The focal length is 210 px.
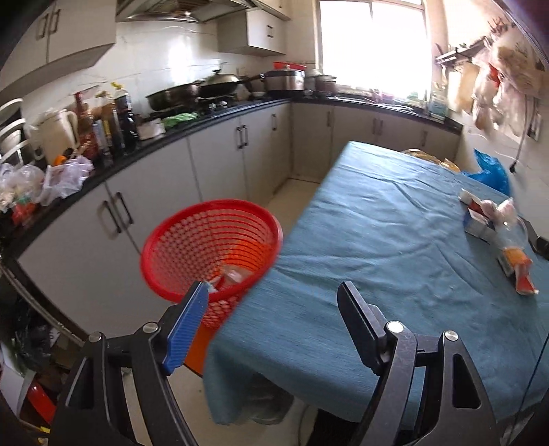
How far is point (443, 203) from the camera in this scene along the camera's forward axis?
0.358 meters

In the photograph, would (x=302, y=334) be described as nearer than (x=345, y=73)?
Yes

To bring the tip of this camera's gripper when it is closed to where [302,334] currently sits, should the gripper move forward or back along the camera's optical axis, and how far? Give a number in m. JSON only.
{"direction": "forward", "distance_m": 0.053}

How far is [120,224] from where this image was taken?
0.591 meters

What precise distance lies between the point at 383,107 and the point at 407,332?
1.730 metres

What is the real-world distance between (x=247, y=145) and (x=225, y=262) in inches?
38.30

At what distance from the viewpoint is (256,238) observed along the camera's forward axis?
14.08 inches

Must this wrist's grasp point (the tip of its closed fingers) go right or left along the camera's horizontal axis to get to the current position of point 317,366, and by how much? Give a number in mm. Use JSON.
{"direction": "right", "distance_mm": 40}

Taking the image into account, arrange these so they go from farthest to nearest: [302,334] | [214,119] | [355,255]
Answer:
[214,119] > [355,255] > [302,334]

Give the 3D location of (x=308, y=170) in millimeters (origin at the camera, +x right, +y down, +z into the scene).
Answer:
(329, -534, 1902)

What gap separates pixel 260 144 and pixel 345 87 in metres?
1.301

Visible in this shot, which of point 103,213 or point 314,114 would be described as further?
point 314,114

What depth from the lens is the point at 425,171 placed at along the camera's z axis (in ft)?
1.609

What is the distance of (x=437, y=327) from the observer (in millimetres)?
164

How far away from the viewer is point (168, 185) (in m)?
0.755

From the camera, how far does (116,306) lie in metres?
0.607

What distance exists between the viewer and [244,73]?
1684 mm

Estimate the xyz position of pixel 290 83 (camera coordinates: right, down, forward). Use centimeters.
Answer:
(14.1, -119.2, 144.9)

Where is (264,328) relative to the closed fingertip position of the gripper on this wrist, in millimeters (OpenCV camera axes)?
(-8, 64, 58)

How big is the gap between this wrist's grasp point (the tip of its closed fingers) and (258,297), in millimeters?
97

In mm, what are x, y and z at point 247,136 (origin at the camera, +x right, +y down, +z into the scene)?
(-153, -544, 1162)

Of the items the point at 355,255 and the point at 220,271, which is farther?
the point at 220,271

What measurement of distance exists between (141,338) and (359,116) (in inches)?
69.83

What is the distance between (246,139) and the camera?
116.6 cm

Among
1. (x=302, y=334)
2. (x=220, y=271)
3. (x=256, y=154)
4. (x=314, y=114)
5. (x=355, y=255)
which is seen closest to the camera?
(x=302, y=334)

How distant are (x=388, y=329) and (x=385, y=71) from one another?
7.803 feet

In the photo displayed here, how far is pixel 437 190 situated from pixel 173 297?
587 mm
